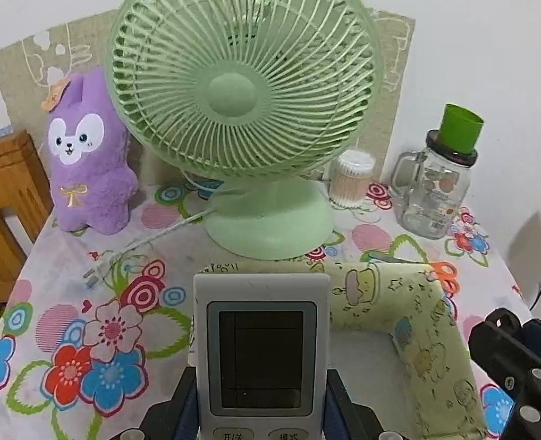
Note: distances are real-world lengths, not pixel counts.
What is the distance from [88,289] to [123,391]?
0.144m

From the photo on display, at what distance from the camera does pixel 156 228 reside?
42.5cm

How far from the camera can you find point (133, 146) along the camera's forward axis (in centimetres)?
45.5

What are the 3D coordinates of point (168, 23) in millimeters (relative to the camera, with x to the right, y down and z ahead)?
(-64, -137, 184)

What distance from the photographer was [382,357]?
28.2 cm

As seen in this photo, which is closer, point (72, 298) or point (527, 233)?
point (72, 298)

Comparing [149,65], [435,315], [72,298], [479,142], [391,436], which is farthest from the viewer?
[479,142]

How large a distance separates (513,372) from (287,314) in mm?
89

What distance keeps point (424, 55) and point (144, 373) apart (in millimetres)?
544

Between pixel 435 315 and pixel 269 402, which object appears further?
pixel 435 315

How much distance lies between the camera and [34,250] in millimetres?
391

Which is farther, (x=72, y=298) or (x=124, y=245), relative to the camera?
(x=124, y=245)

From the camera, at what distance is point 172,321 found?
314 mm

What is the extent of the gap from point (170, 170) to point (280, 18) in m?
0.356

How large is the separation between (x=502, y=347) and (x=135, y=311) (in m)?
0.331

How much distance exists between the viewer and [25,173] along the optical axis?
0.402 m

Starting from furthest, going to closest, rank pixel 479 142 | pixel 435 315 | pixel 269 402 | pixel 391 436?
pixel 479 142, pixel 435 315, pixel 269 402, pixel 391 436

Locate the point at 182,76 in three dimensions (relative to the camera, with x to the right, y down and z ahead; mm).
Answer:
(-60, -104, 210)

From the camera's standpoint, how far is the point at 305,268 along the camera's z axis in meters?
0.246

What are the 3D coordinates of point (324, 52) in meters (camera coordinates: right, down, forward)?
(0.036, -0.114, 0.197)

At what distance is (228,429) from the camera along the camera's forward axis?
88mm

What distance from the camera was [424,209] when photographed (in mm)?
407

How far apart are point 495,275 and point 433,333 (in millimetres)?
251
